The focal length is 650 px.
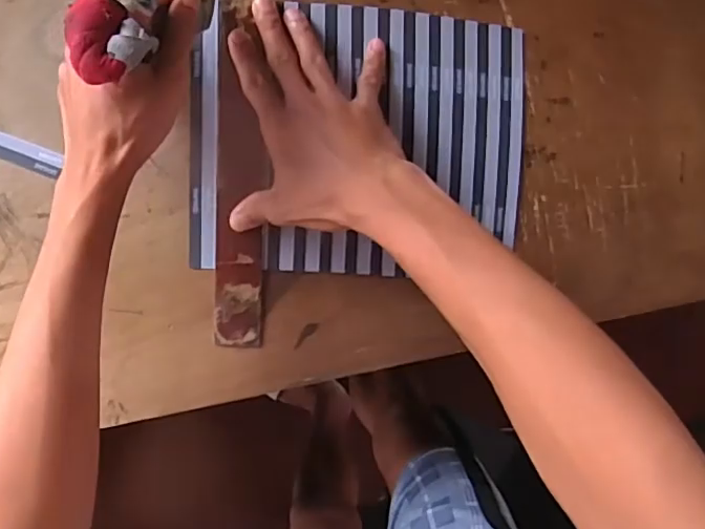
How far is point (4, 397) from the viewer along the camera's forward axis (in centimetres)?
28.5

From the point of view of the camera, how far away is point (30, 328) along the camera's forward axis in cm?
30.1

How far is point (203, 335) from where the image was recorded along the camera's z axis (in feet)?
1.559

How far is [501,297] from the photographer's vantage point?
0.971 ft

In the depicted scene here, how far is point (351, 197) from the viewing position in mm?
374

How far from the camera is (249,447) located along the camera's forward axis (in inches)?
49.91

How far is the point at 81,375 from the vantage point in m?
0.317

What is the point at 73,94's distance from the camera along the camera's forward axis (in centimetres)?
33.6

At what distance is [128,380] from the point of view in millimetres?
476
